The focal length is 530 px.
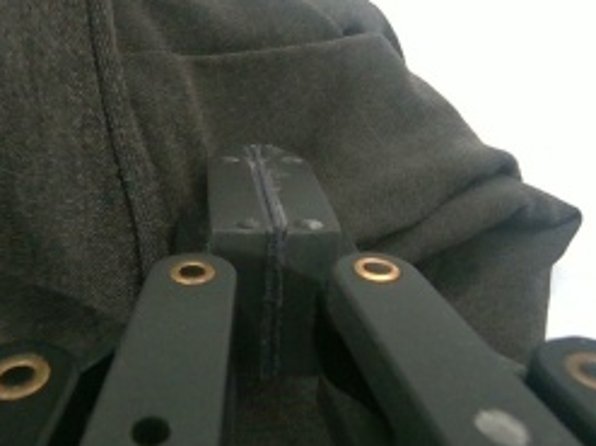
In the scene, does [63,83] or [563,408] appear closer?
[563,408]

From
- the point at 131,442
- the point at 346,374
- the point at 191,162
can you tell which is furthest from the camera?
the point at 191,162

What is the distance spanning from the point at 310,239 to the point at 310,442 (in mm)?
46

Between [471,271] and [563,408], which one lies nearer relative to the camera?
[563,408]

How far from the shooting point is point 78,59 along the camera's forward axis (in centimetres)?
8.7

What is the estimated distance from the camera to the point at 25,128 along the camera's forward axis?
0.088 m

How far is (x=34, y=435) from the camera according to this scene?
0.048m

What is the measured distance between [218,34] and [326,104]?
0.108 feet

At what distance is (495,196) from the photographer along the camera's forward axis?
0.131 metres

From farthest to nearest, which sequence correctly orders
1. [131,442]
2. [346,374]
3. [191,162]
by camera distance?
[191,162] → [346,374] → [131,442]

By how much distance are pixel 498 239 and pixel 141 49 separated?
99 millimetres

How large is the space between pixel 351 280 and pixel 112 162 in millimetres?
49

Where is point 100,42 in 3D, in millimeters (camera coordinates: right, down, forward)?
(-35, -32, 88)

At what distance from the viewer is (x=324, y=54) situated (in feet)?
0.436

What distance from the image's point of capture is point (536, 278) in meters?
0.130

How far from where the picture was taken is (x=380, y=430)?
7.1cm

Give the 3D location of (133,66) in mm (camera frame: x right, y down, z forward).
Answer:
(-37, -36, 114)

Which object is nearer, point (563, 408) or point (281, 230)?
point (563, 408)

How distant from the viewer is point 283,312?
0.089 meters

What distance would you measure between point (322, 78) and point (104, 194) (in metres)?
0.066

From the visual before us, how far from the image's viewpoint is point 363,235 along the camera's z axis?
0.402ft

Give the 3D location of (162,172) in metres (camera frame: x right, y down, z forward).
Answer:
(-0.030, -0.011, 0.112)

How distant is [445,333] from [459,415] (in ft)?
0.044
